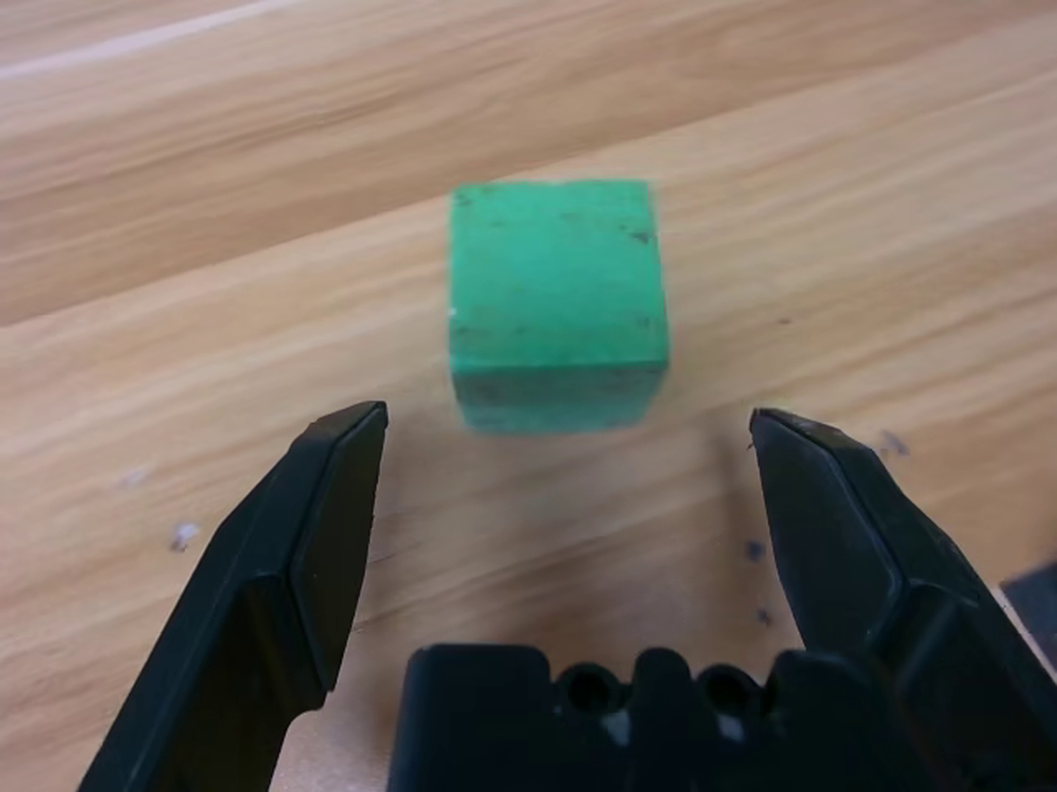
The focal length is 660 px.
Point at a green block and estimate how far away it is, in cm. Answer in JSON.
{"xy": [555, 317], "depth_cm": 11.5}
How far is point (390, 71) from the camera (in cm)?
19.7
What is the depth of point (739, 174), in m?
0.180
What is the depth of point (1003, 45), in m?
0.193
